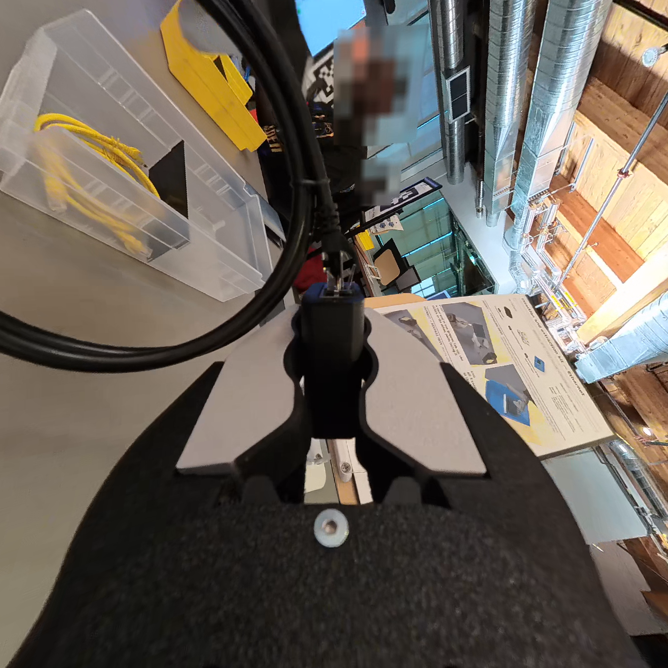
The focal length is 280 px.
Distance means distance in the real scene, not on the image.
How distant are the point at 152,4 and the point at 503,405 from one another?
4.268 feet

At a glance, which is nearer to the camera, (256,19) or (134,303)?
(256,19)

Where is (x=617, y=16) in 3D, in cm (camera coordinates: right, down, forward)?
(248.2, -278.5, 245.8)

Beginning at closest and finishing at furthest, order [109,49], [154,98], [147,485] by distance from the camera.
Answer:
[147,485], [109,49], [154,98]

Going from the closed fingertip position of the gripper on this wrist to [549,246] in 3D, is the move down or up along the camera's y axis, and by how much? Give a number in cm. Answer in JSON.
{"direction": "up", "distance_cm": 148.7}

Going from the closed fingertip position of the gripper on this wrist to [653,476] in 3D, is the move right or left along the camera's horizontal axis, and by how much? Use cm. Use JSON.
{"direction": "right", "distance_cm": 457.6}

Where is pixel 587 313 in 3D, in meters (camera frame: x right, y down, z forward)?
(3.983, -0.314, 4.405)

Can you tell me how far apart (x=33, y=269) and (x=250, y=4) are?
0.30 meters

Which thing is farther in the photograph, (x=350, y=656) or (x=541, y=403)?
(x=541, y=403)

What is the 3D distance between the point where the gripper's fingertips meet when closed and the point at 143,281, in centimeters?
32.2

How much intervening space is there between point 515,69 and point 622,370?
3.35m

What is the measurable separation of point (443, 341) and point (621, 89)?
412.2cm

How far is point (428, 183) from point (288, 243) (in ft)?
3.95

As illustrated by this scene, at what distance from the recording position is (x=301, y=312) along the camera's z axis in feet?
0.31

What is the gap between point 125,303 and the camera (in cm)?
31.7

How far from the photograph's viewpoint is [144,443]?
0.219ft

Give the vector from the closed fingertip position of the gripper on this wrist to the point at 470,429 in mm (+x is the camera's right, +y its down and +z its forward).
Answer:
(35, 35, -72)

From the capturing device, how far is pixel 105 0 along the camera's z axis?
0.56m

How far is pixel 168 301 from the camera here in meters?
0.37

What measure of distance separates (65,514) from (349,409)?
252 millimetres

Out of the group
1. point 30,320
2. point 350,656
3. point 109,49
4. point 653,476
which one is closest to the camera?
point 350,656

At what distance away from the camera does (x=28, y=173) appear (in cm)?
24.1

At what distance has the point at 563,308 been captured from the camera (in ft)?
13.88

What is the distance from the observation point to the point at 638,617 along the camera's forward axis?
4.53 metres

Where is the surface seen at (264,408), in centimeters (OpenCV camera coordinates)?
(-1.9, 2.0, 7.6)

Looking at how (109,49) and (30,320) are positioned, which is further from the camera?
(109,49)

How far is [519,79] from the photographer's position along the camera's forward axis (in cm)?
302.9
